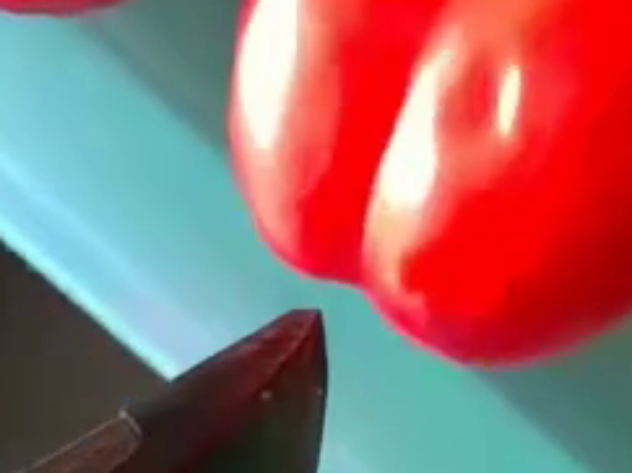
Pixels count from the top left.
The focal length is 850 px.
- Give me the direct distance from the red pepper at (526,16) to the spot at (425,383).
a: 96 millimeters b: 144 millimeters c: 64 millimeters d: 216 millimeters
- a
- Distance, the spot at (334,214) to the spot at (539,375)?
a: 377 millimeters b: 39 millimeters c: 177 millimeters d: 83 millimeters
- d
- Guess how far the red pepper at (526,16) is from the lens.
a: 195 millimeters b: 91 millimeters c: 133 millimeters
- b
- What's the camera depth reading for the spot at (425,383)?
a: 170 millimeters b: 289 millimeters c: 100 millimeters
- a
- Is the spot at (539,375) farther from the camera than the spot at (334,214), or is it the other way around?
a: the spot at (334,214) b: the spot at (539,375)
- b
